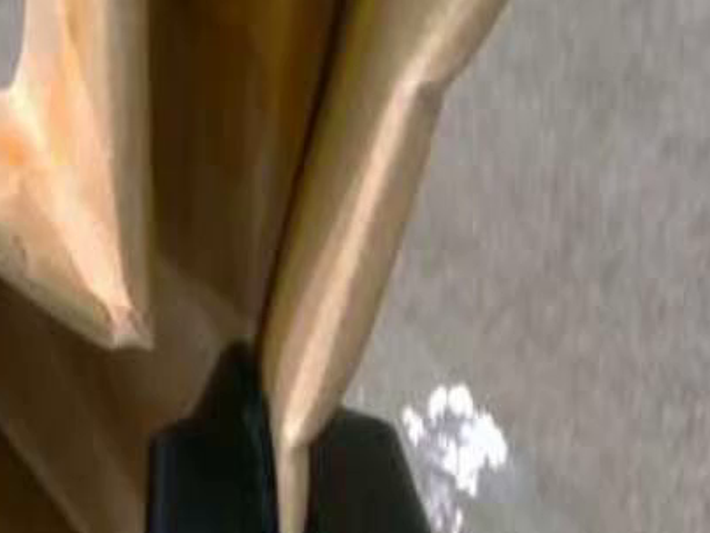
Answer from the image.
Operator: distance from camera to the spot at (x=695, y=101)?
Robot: 42 centimetres
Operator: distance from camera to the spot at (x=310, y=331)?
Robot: 10 centimetres
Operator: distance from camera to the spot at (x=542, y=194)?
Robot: 44 centimetres
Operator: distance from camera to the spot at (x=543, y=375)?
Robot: 40 centimetres
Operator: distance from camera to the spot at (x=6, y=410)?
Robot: 14 centimetres
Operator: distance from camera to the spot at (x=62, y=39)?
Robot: 11 centimetres
